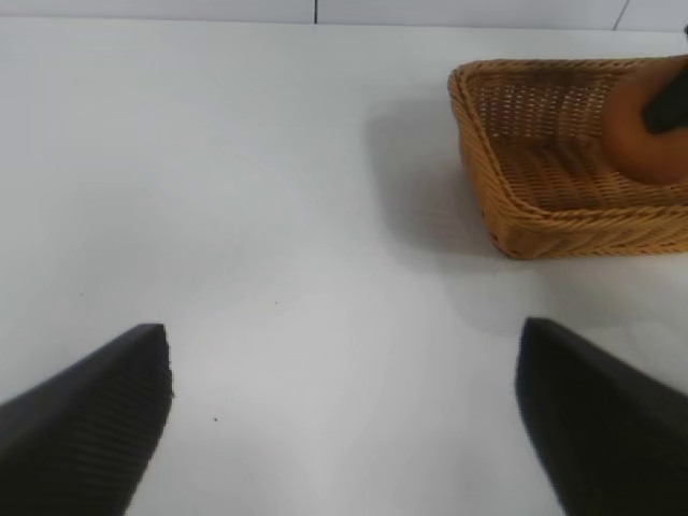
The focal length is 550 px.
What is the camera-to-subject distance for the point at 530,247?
42.9cm

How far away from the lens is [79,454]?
0.085 meters

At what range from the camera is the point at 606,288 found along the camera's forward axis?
0.456 m

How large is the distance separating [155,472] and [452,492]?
0.595 ft

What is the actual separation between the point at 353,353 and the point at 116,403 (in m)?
0.309

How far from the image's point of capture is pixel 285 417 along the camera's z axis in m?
0.366

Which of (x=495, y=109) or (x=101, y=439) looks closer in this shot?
(x=101, y=439)

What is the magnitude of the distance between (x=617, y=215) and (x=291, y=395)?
0.254 metres

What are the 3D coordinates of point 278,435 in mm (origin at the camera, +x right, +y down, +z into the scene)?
(-46, 123, 358)

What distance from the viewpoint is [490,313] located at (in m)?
0.431

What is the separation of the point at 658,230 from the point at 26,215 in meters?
0.498

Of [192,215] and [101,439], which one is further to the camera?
[192,215]

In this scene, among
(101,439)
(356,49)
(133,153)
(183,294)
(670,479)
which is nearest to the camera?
(670,479)

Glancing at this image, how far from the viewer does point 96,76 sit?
579mm

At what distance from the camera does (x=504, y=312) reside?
0.433 metres

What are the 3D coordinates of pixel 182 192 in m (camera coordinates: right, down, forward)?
(-0.147, -0.044, 0.486)

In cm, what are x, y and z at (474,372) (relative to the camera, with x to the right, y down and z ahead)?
(8.9, 9.2, 39.8)

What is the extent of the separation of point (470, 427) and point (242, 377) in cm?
15.7

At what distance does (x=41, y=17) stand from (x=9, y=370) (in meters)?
0.449

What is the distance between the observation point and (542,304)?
0.440 metres

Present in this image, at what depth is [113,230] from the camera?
1.489 feet

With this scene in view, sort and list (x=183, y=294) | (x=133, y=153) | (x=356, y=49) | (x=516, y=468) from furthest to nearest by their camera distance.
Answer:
(x=356, y=49), (x=133, y=153), (x=183, y=294), (x=516, y=468)

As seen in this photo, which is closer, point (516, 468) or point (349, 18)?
point (516, 468)
